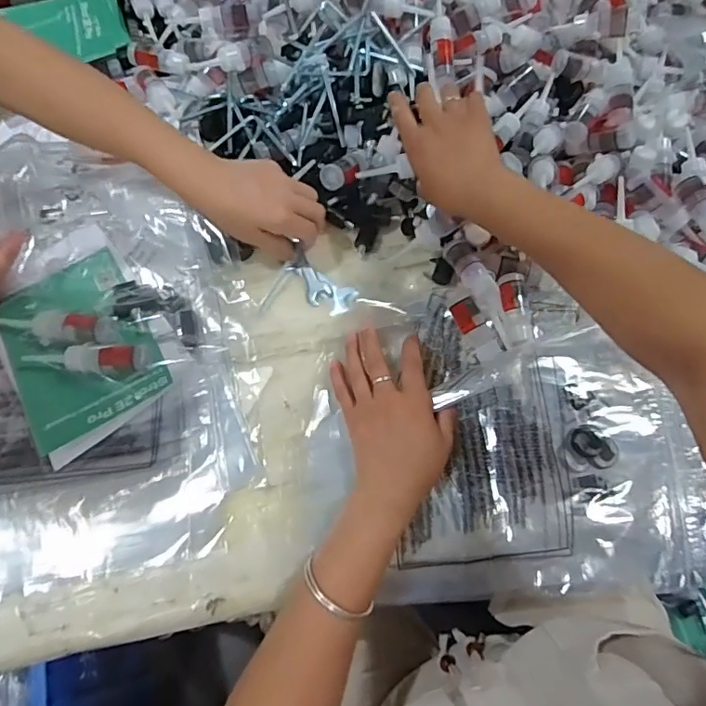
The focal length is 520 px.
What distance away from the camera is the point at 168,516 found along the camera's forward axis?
0.452 m

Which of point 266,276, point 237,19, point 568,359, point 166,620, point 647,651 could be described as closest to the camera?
point 647,651

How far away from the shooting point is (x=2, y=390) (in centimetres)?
49.5

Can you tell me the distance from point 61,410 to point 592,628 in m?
0.453

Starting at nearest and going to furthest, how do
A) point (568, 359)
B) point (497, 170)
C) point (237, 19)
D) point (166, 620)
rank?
point (497, 170) < point (166, 620) < point (568, 359) < point (237, 19)

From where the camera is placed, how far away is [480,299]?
1.575ft

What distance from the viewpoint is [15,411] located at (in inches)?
19.15

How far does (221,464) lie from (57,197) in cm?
32.2

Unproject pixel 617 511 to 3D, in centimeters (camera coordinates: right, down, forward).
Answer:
(23.7, 14.1, 46.0)

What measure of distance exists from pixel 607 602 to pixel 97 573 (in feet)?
1.565

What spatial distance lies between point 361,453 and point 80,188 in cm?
38.6

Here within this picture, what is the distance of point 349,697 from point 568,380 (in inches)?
14.27

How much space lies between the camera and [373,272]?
0.542 meters

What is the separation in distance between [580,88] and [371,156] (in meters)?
0.281

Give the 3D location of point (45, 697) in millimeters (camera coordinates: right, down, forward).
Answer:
(-386, 433, 698)

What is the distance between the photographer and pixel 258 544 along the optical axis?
45.2 cm

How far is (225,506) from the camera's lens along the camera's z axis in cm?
45.8

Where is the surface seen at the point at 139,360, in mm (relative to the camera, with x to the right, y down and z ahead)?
(-193, 6, 485)

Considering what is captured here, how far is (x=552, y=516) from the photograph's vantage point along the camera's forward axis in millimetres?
459

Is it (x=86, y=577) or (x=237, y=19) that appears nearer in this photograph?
(x=86, y=577)

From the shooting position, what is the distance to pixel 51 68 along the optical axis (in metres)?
0.444

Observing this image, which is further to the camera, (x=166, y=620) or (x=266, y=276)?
(x=266, y=276)

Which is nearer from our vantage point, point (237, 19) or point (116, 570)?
point (116, 570)
